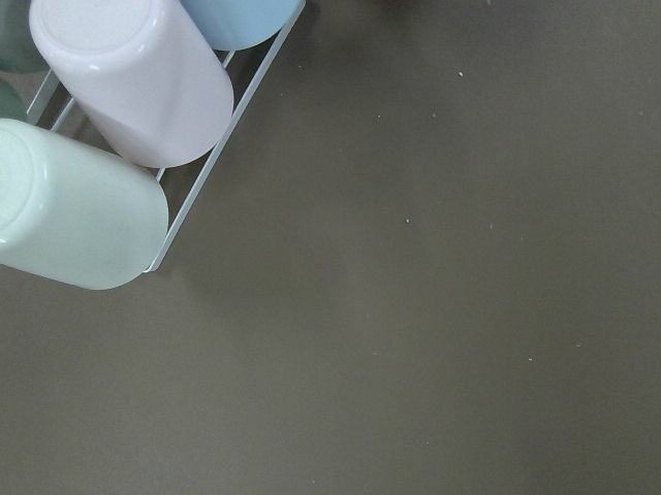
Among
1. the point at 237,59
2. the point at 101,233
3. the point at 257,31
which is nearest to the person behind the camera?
the point at 101,233

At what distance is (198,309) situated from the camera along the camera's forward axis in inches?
13.71

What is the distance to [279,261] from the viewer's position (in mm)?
346

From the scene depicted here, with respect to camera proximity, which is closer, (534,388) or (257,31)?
(257,31)

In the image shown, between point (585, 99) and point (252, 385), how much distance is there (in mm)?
313

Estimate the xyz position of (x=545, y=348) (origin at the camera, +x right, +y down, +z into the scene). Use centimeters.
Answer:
(15.4, 7.0, 34.5)

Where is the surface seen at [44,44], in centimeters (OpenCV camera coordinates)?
(-11.2, -8.0, 18.7)

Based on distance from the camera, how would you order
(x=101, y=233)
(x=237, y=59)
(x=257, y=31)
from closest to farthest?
(x=101, y=233) → (x=257, y=31) → (x=237, y=59)

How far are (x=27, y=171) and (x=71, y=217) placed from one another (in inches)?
0.97

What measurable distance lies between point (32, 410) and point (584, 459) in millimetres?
405

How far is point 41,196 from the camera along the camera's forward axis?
0.190 m

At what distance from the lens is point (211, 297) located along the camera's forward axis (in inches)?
13.69

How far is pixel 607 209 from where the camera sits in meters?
0.341

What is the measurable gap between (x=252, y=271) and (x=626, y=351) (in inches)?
10.82

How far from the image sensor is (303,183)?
344 millimetres

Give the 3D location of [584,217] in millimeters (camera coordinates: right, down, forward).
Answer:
(180, -24, 341)

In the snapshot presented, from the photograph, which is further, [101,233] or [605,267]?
[605,267]

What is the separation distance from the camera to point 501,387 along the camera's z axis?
347 mm

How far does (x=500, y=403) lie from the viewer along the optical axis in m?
0.347

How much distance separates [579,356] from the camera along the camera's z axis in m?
0.345

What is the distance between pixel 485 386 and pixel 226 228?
0.219m

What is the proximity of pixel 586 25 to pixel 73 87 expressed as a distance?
0.330 metres

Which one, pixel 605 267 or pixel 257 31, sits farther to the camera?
pixel 605 267
